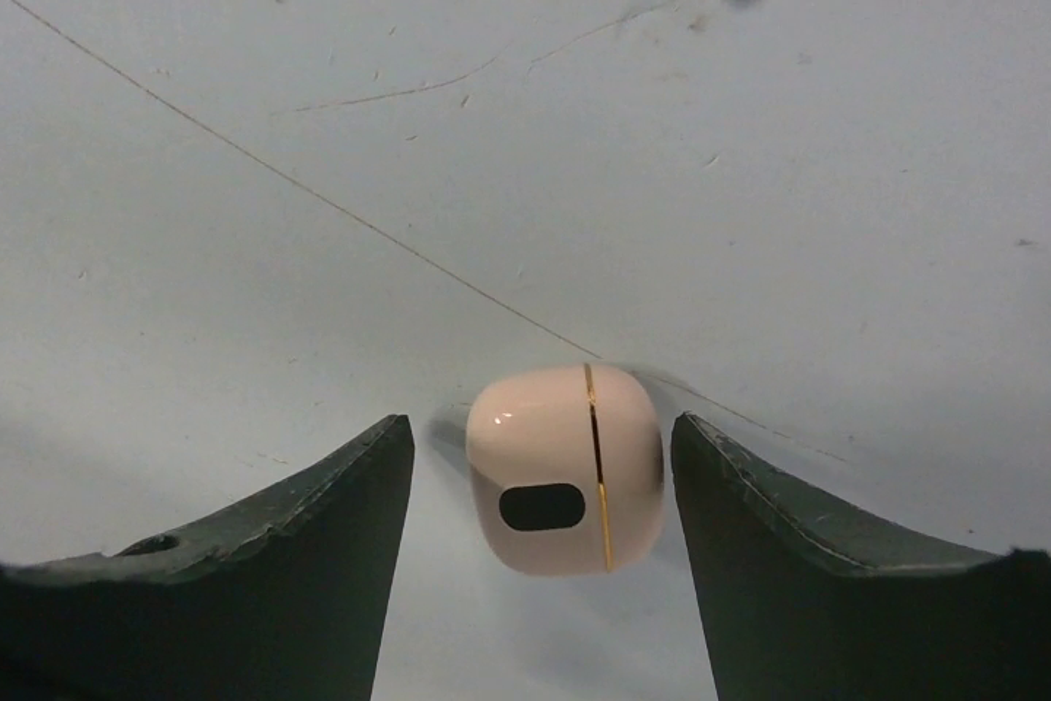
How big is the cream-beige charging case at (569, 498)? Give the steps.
Physical size ≈ 4.9 cm
Endpoints: (556, 367), (577, 574)
Size in pixels = √((577 - 556)² + (574 - 367)²) = 208 px
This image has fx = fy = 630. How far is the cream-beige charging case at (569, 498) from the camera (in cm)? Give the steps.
Distance = focal length × physical size / size in pixels = 630 × 4.9 / 208 = 14.8 cm
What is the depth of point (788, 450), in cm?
16.1
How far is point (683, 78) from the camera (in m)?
0.126
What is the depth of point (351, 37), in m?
0.123
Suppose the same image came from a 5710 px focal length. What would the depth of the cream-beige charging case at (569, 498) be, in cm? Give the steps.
Distance = focal length × physical size / size in pixels = 5710 × 4.9 / 208 = 134.5 cm
